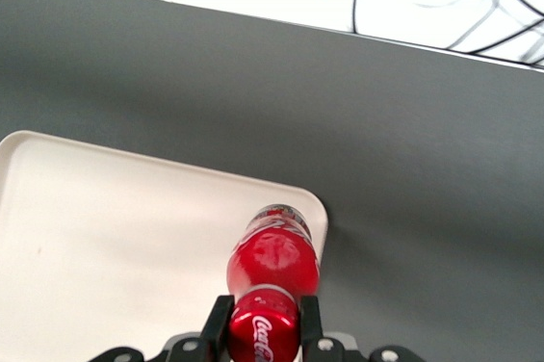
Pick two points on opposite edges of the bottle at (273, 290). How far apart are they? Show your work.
Actual size ≈ 4.0 cm
Edge pixels: (229, 290), (316, 290)
Size in pixels = 316 - 229 = 87 px
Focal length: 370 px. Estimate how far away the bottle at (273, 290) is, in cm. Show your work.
Depth = focal length × actual size / size in pixels = 370 × 4.0 / 87 = 17.0 cm
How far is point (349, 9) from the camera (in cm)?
40.9
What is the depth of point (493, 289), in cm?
38.0
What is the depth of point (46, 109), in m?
0.419
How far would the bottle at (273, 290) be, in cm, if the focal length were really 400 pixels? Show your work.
Depth = focal length × actual size / size in pixels = 400 × 4.0 / 87 = 18.4 cm
